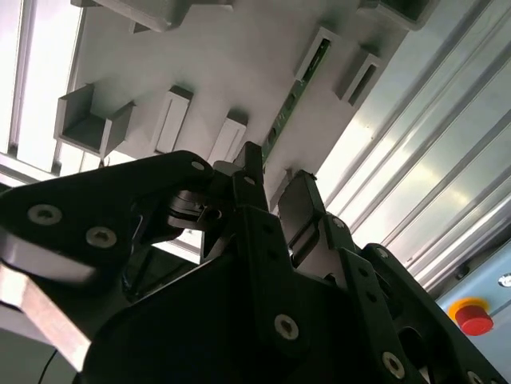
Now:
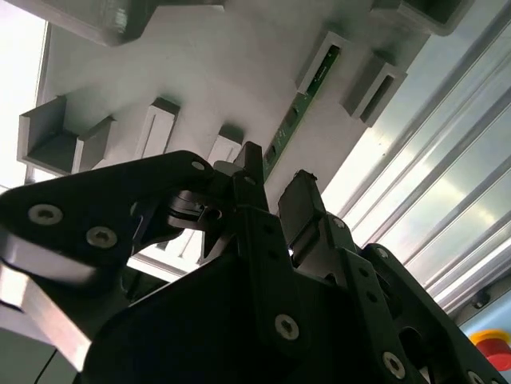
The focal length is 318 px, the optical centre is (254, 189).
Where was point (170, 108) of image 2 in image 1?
[185, 94]
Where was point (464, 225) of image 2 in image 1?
[445, 202]
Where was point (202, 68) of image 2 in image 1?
[213, 59]
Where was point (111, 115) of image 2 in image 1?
[132, 101]
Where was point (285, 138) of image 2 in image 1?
[284, 120]
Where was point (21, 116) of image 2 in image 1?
[59, 99]
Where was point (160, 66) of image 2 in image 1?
[176, 58]
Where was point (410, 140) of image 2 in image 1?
[395, 123]
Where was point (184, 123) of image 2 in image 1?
[197, 108]
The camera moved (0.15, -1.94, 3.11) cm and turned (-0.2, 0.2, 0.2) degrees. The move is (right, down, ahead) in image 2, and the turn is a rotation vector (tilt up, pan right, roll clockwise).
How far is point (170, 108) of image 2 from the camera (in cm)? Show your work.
Same point in image 1: (185, 94)
Lens distortion: small
Without the rotation = (185, 94) rotated by (0.2, -0.2, -0.2) degrees = (183, 93)
Disparity in y = 93 - 108 = -15 px
Pixels from centre = 93 - 189 = -96 px
Depth = (focal length × move down - pixels from centre × move ahead) / disparity = (318 × (-1.94) - (-96) × 3.11) / (-15) = (-616.92 - (-298.56)) / (-15) = -318.36 / (-15) = 21.2 cm
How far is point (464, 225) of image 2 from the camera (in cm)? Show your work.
Same point in image 1: (445, 202)
Lens distortion: small
Without the rotation = (445, 202) rotated by (0.2, -0.2, -0.2) degrees = (444, 200)
Disparity in y = 200 - 225 = -25 px
Pixels from centre = 200 - 189 = 11 px
Depth = (focal length × move down - pixels from centre × move ahead) / disparity = (318 × (-1.94) - 11 × 3.11) / (-25) = (-616.92 - 34.21) / (-25) = -651.13 / (-25) = 26.0 cm
